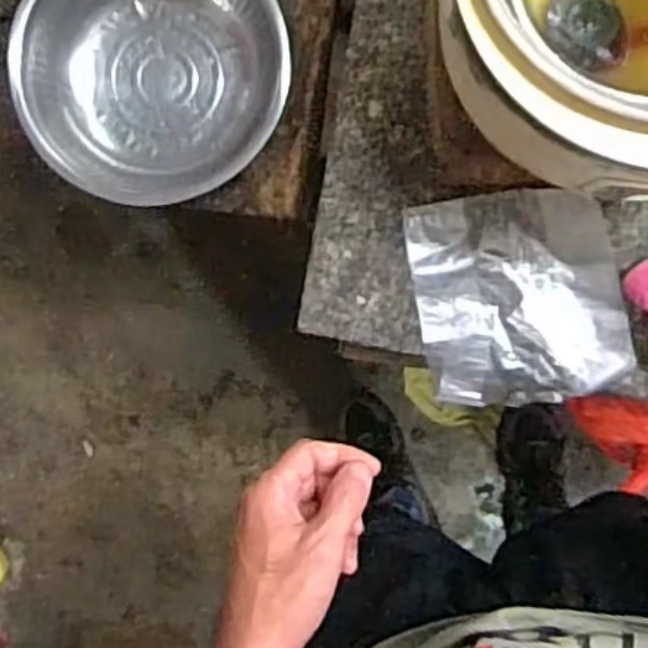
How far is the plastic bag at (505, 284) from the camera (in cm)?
63.5
